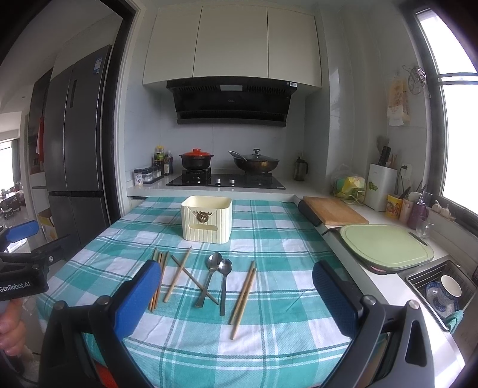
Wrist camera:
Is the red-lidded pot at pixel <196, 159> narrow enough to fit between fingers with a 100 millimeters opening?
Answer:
no
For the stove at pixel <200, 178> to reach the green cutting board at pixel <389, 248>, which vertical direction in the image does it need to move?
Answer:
down
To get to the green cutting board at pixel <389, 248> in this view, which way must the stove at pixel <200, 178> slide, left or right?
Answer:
right
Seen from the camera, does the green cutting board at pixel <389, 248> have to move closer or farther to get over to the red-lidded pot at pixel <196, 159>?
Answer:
farther
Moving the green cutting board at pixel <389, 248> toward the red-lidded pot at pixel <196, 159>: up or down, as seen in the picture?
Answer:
up
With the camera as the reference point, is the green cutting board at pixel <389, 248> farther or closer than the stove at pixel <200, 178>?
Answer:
closer
